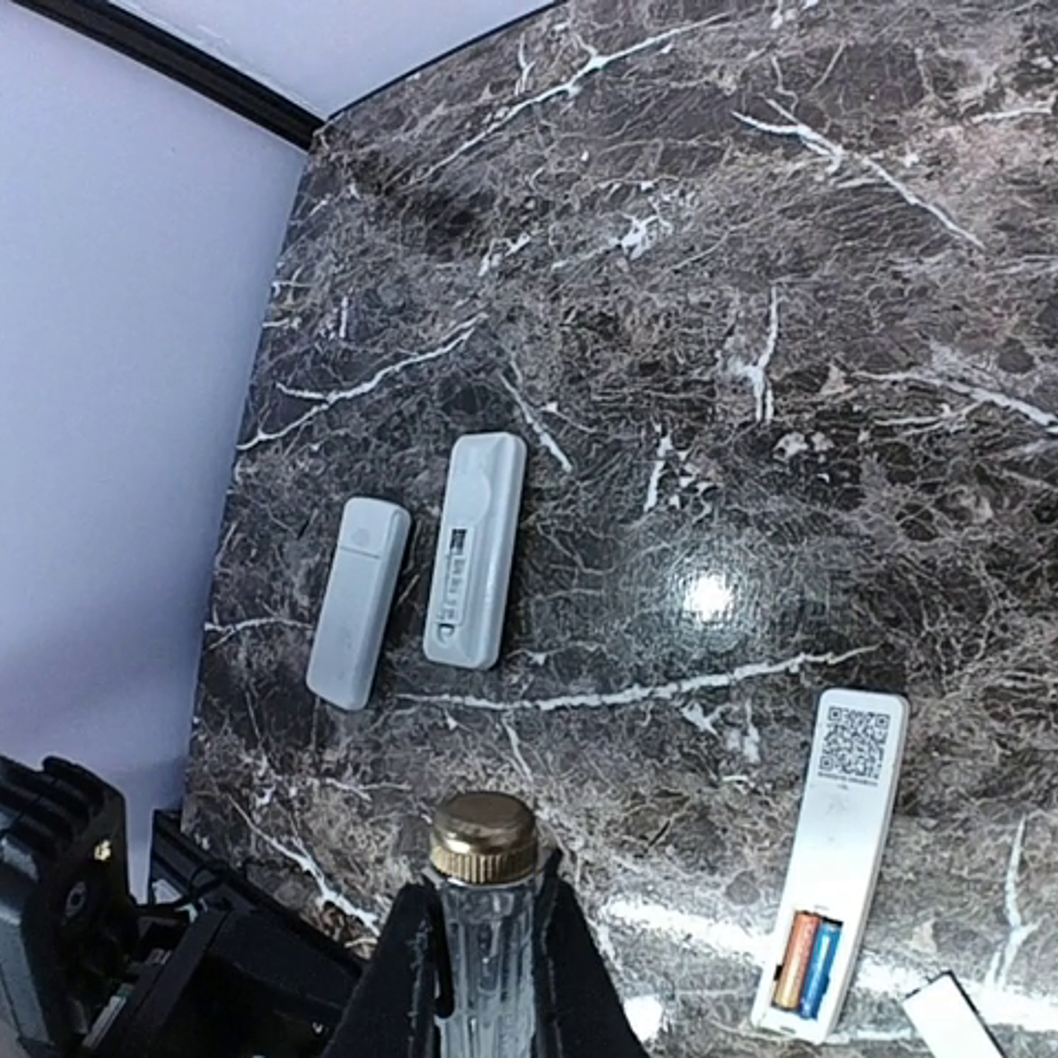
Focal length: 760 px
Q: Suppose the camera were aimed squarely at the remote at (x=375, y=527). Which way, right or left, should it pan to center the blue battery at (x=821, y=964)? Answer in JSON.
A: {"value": "right"}
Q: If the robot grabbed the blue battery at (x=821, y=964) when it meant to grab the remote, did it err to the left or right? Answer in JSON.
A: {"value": "right"}
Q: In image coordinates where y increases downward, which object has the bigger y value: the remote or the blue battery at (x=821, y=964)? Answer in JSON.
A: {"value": "the blue battery"}
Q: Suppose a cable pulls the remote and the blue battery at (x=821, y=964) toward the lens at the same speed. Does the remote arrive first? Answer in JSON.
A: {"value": "no"}
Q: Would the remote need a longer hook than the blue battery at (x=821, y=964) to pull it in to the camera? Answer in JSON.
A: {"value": "yes"}
